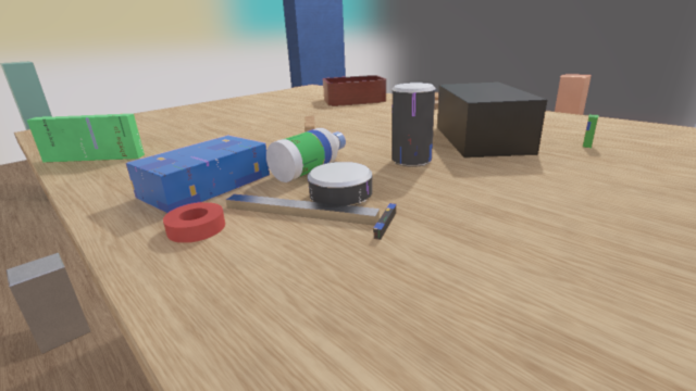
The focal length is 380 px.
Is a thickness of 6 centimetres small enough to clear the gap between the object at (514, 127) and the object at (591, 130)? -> Yes
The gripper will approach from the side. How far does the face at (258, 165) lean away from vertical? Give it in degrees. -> 0°
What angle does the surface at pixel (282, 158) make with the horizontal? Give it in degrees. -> 90°
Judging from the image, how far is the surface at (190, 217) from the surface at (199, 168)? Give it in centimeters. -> 8 centimetres
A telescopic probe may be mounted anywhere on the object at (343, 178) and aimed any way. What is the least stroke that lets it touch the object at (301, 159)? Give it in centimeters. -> 3 centimetres
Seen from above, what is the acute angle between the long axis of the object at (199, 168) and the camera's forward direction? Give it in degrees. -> 39°
